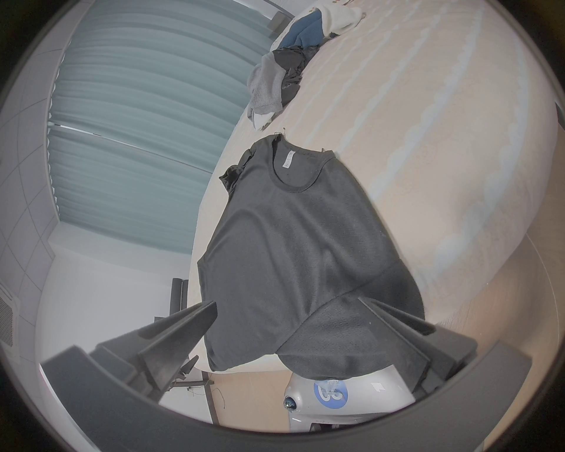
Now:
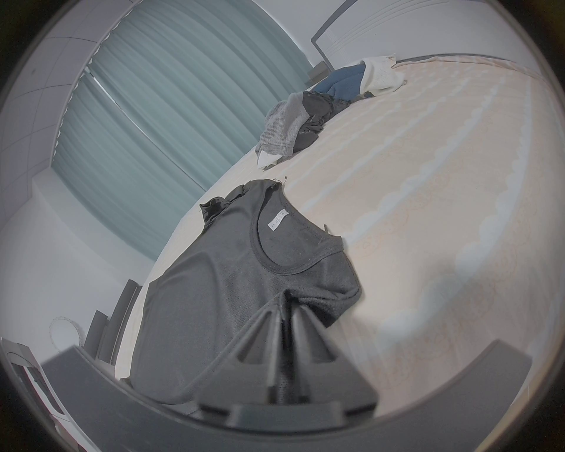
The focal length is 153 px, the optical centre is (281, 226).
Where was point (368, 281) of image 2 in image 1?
[356, 168]
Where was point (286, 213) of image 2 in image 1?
[293, 152]
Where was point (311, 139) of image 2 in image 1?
[294, 90]
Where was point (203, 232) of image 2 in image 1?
[230, 199]
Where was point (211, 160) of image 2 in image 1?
[206, 143]
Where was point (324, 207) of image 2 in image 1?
[319, 137]
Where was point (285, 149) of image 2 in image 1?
[275, 106]
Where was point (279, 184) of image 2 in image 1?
[280, 135]
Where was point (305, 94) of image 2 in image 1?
[274, 52]
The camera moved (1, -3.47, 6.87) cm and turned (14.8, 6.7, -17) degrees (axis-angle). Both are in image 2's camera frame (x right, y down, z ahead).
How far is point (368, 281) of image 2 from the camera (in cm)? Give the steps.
In image 1: (356, 168)
Lens distortion: too large to triangulate
Depth by eye ≈ 8.9 cm
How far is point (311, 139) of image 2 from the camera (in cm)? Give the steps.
In image 1: (294, 90)
Lens distortion: too large to triangulate
Depth by eye ≈ 31.8 cm
